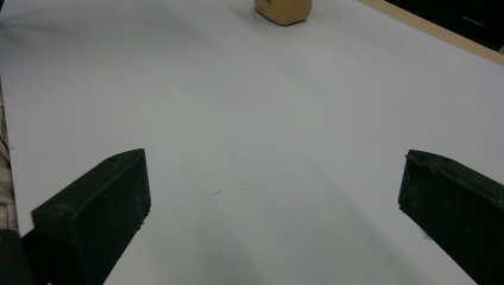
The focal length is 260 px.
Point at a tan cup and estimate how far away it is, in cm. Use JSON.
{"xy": [285, 12], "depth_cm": 34.1}
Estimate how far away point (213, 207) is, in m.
0.180
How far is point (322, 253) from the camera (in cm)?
16.4
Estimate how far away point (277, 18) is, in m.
0.350
